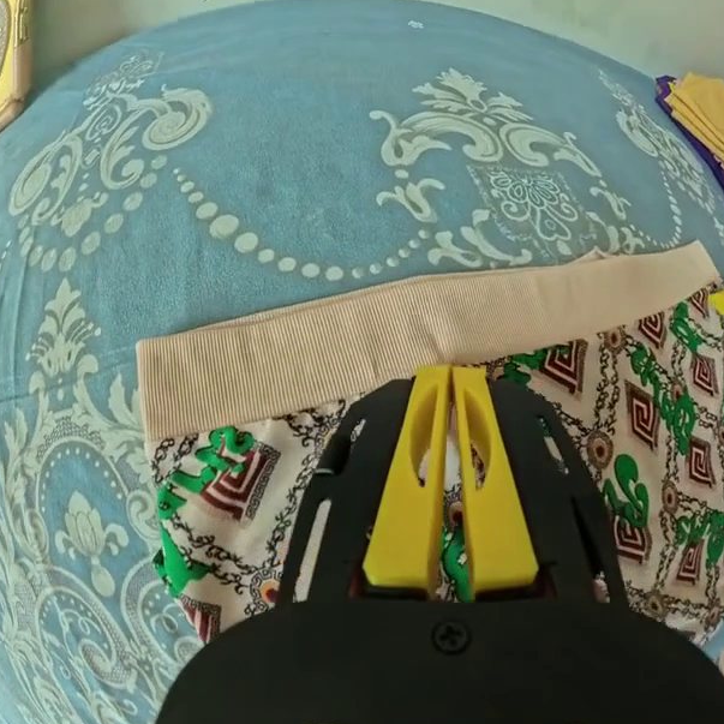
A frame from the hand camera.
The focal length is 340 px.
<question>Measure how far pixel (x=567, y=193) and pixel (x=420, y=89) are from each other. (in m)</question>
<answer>Looks like 0.243 m.</answer>
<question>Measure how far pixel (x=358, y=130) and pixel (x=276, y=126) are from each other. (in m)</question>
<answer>Looks like 0.091 m.</answer>
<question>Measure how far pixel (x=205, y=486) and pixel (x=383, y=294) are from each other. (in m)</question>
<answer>Looks like 0.188 m.</answer>
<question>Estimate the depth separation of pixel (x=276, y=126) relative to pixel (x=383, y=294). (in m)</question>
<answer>Estimated 0.066 m.</answer>
